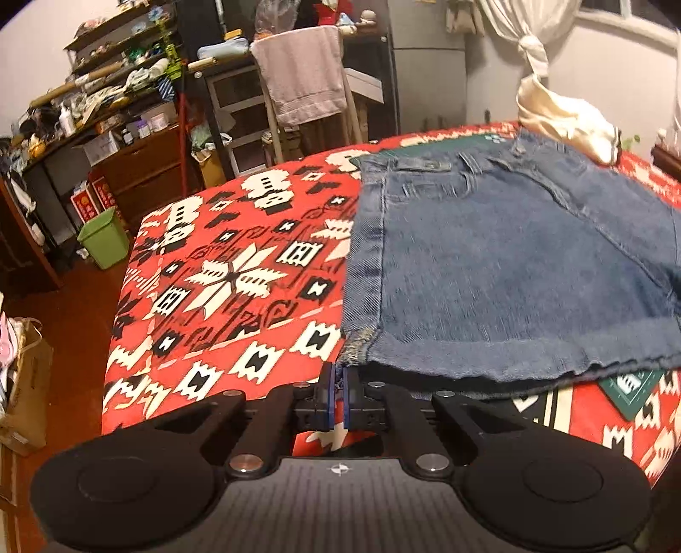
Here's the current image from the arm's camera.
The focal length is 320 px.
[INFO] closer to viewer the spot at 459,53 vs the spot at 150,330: the spot at 150,330
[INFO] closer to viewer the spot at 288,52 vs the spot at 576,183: the spot at 576,183
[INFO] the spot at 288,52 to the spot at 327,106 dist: 0.27 m
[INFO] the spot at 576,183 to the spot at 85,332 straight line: 1.66 m
